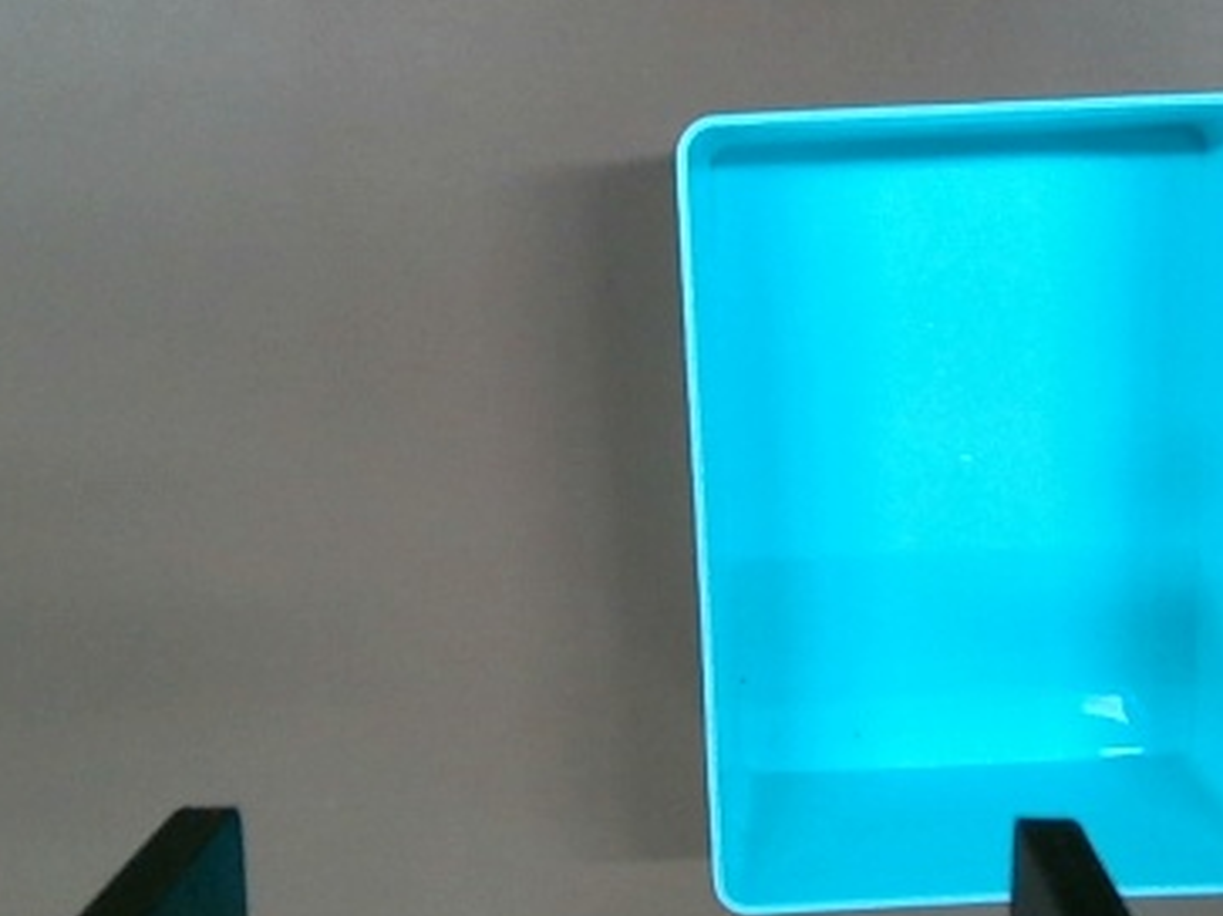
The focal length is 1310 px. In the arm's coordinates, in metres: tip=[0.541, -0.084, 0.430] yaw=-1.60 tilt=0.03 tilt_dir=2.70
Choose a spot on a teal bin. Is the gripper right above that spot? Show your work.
Teal bin: pixel (1005, 119)
Spot straight below the gripper: (699, 398)
Error right in the picture ≈ 0.117 m
Error up in the picture ≈ 0.102 m
Picture right, in the arm's axes = (cos(yaw), sin(yaw)) = (cos(-1.60), sin(-1.60)) = (-0.029, -1.000)
Picture up, in the arm's axes = (-sin(yaw), cos(yaw)) = (1.000, -0.029)
Move = error right × picture right + error up × picture up = 0.117 × (-0.029, -1.000) + 0.102 × (1.000, -0.029) = (0.099, -0.120) m
Target = tip + move = (0.541, -0.084) + (0.099, -0.120) = (0.640, -0.204) m
Length of the move = √(0.099² + (-0.120)²) = 0.156 m
Lined up (within 0.02 m)? 0.156 ≥ 0.02, so no
